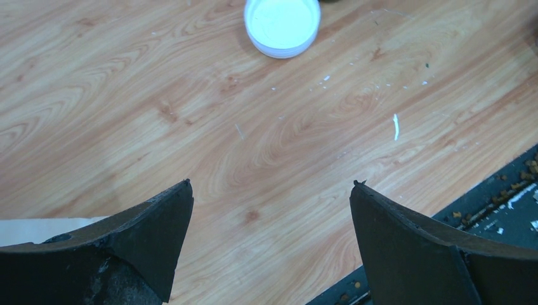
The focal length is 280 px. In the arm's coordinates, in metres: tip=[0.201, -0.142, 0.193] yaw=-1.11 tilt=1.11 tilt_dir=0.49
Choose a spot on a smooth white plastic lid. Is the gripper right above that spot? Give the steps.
Smooth white plastic lid: pixel (281, 20)
Spot straight below the gripper: (278, 203)
Offset right in the image ≈ 0.002 m
Offset up in the image ≈ 0.223 m
Image right, in the arm's axes = (cos(yaw), sin(yaw)) = (cos(-1.11), sin(-1.11)) = (0.445, -0.896)
Image up, in the arm's axes = (-sin(yaw), cos(yaw)) = (0.896, 0.445)
Move = offset right * image right + offset up * image up = 0.002 * (0.445, -0.896) + 0.223 * (0.896, 0.445) = (0.201, 0.097) m
Target = tip + move = (0.201, -0.142) + (0.201, 0.097) = (0.402, -0.045) m
Length of the move = sqrt(0.201^2 + 0.097^2) = 0.223 m
Lined up (within 0.02 m)? 0.223 >= 0.02, so no
